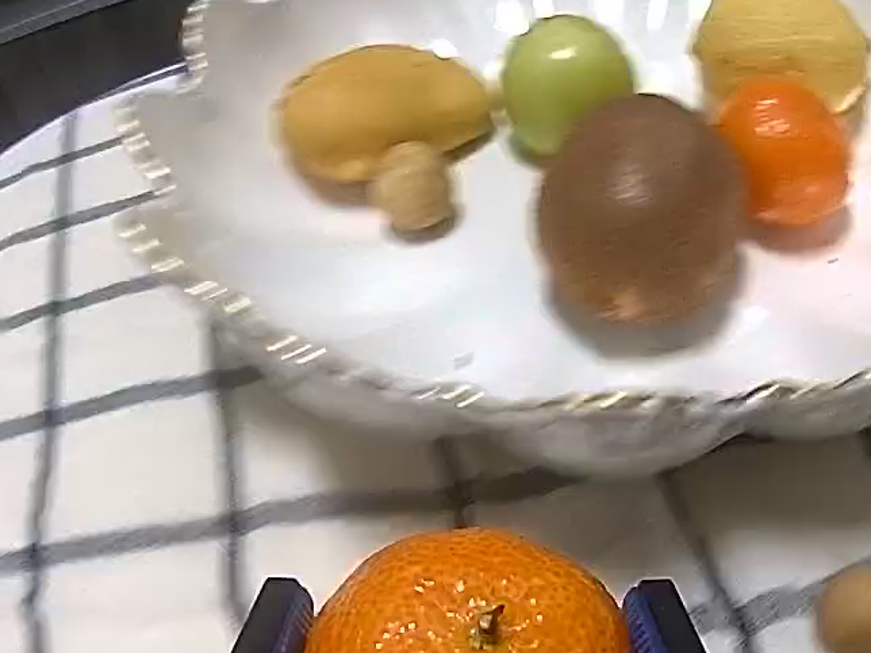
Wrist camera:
A curtain drawn across the picture starting from the right side would cover which first, the kiwi at [645, 192] or the lemon at [787, 29]? Answer: The lemon
With the least rotation, the arm should get the checked cloth at [43, 498] off the edge of the image. Should the camera yaw left or right? Answer: Right
Which direction, as seen by the camera, would carry the kiwi at [645, 192] toward the lemon at [787, 29] rather than away from it: right or left? Answer: Right
Compared with panning right, does panning the camera left carry less or more chance of the checked cloth at [43, 498] blocking the middle of the view? Answer: More
